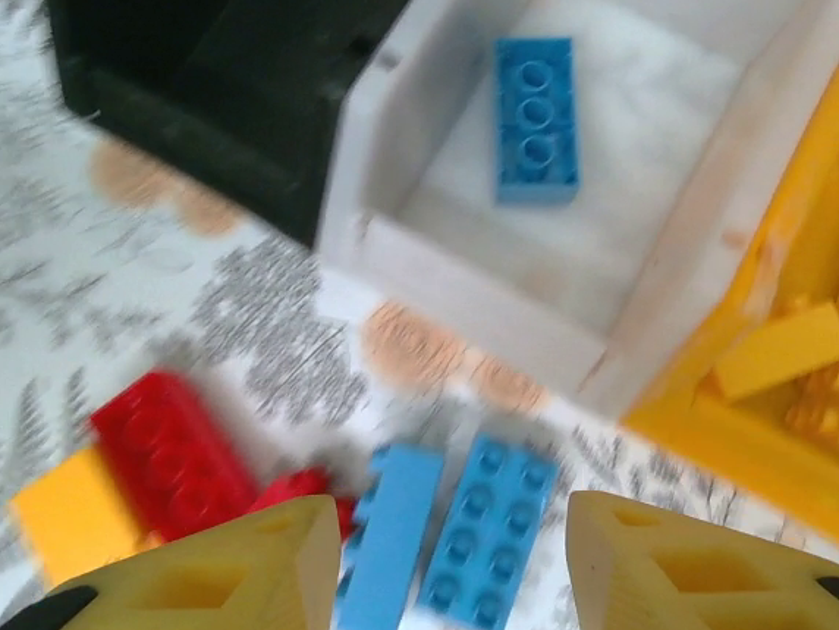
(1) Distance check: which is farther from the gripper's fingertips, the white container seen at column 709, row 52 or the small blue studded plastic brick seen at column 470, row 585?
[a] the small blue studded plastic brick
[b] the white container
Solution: b
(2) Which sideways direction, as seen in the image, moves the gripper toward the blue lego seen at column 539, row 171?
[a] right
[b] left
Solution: a
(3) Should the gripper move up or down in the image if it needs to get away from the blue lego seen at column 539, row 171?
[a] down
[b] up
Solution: a
